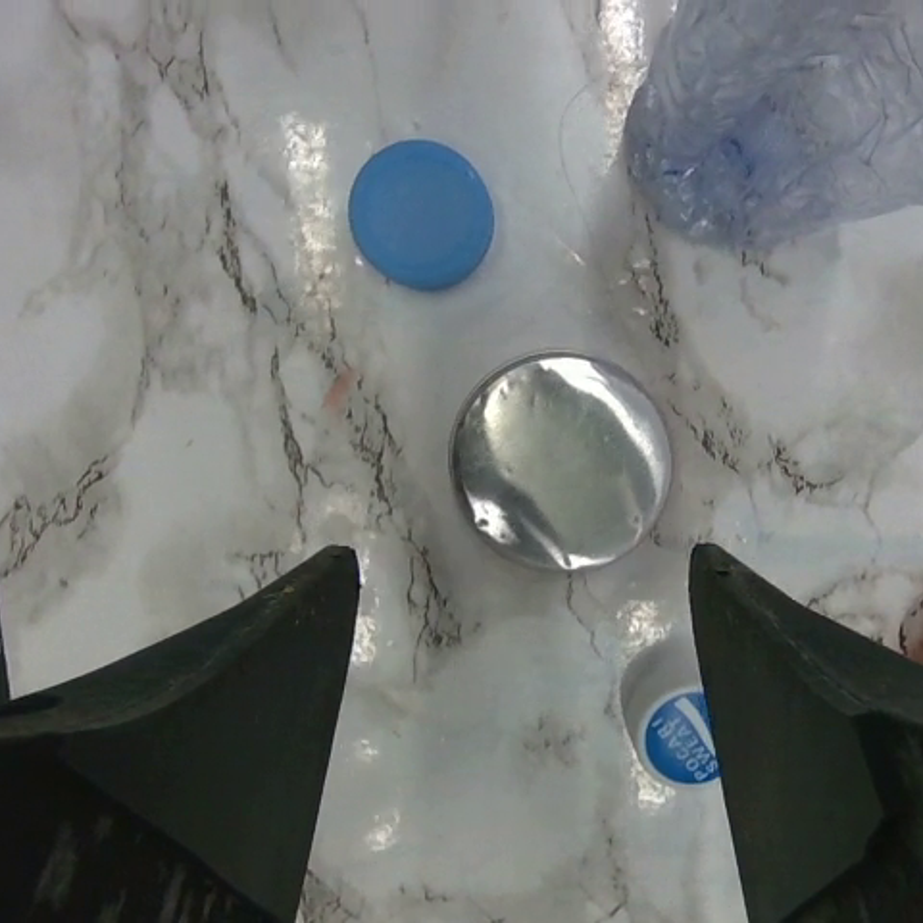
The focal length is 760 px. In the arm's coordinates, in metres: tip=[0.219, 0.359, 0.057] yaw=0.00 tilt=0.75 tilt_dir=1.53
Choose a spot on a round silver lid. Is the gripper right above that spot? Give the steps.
Round silver lid: pixel (560, 462)
Going straight down, the gripper lands at: (520, 525)
Offset right in the image ~ 0.010 m
Offset up in the image ~ 0.016 m
Image right, in the arm's axes = (cos(yaw), sin(yaw)) = (cos(0.00), sin(0.00)) = (1.000, 0.000)
Image up, in the arm's axes = (-sin(yaw), cos(yaw)) = (0.000, 1.000)
Move = offset right * image right + offset up * image up = 0.010 * (1.000, 0.000) + 0.016 * (0.000, 1.000) = (0.010, 0.016) m
New position = tip + move = (0.219, 0.359) + (0.010, 0.016) = (0.229, 0.375) m
Distance to move = sqrt(0.010**2 + 0.016**2) = 0.019 m
Lined up (within 0.02 m)? 0.019 < 0.02, so yes
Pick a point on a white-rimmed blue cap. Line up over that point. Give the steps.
White-rimmed blue cap: pixel (672, 727)
Going straight down, the gripper lands at: (520, 525)
Offset right in the image ~ 0.036 m
Offset up in the image ~ -0.048 m
Image right, in the arm's axes = (cos(yaw), sin(yaw)) = (cos(0.00), sin(0.00)) = (1.000, 0.000)
Image up, in the arm's axes = (-sin(yaw), cos(yaw)) = (0.000, 1.000)
Move = offset right * image right + offset up * image up = 0.036 * (1.000, 0.000) + (-0.048) * (0.000, 1.000) = (0.036, -0.048) m
New position = tip + move = (0.219, 0.359) + (0.036, -0.048) = (0.255, 0.311) m
Distance to move = sqrt(0.036**2 + (-0.048)**2) = 0.060 m
Lined up already (within 0.02 m)? 0.060 >= 0.02, so no
